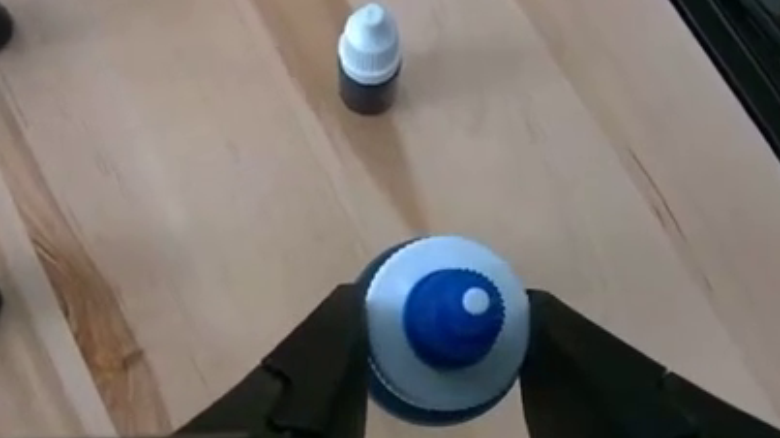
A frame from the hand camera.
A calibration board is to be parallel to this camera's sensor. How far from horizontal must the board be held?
13 degrees
